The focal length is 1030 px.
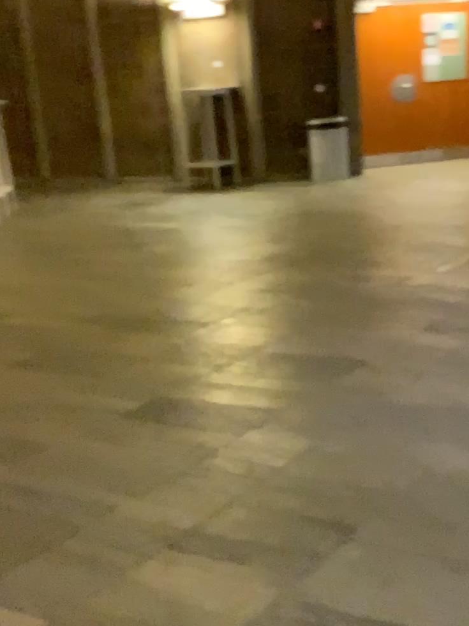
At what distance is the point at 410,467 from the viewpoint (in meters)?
3.29

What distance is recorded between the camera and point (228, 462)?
3.45 meters

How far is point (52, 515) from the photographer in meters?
3.13

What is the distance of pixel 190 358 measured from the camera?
4707 millimetres

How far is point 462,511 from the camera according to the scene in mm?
2898

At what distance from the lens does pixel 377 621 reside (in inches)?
92.2

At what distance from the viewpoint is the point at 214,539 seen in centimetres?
286

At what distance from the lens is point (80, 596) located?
2591mm

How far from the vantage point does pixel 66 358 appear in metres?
4.79
